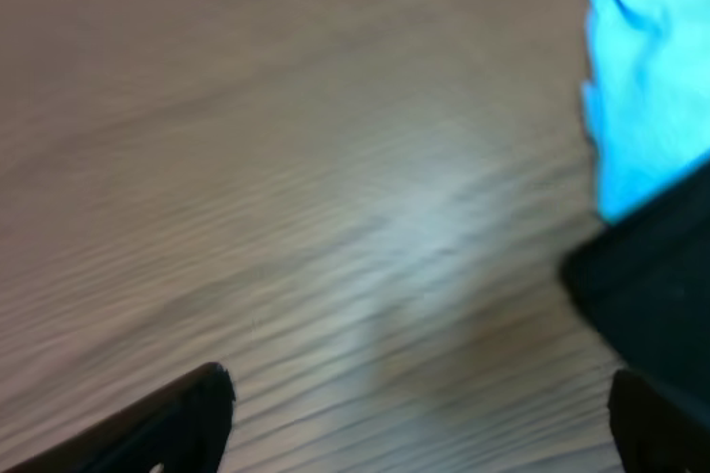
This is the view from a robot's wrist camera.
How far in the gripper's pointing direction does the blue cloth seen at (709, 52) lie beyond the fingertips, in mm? 125 millimeters.
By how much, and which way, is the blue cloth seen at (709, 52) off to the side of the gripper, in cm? 12.0 centimeters to the right.
